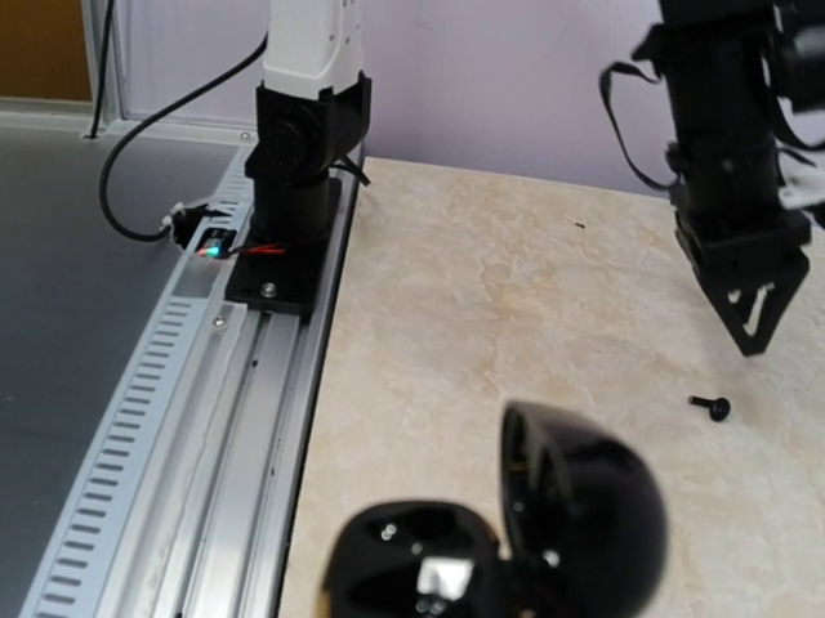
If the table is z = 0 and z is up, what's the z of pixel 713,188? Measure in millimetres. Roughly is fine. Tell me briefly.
Its height is 176 millimetres.
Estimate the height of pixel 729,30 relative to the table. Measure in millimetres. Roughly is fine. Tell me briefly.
Its height is 264 millimetres.
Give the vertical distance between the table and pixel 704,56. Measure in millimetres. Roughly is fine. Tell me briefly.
It's 247 millimetres up.
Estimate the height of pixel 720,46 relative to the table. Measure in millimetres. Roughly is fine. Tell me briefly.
Its height is 254 millimetres.
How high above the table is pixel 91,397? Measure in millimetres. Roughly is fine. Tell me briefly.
It's 0 millimetres up.
